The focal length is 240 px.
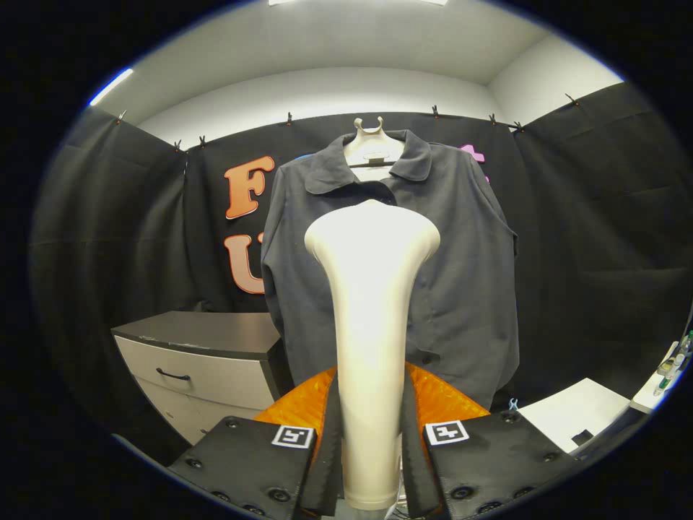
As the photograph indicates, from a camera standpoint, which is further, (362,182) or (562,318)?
(562,318)

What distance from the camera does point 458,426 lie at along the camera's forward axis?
0.182ft

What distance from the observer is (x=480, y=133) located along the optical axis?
102.4cm

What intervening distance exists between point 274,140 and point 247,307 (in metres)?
1.02

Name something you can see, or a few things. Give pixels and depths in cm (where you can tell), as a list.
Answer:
- dark charcoal-grey shirt (465,282): 36.1 cm
- cabinet (205,369): 36.9 cm
- cream-white garment steamer (371,325): 11.5 cm
- off-white hanger (372,141)
- white bench (574,415)

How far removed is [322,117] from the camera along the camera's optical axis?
1.07m

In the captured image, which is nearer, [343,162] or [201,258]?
[343,162]

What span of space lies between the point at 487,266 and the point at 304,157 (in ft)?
1.42

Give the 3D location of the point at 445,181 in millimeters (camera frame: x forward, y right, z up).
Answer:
(391, 181, 170)

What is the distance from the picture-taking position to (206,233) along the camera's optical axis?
3.711 feet

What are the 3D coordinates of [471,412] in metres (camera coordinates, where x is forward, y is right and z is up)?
(0.069, 0.051, -0.074)

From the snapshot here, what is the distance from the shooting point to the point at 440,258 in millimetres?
375

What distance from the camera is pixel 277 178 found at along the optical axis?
0.43 metres

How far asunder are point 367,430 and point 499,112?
1876mm

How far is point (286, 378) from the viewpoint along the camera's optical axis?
1.323ft

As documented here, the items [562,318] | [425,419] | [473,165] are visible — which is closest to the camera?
[425,419]

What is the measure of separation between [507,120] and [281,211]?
1.65 m

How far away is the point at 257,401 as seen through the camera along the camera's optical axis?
1.173ft
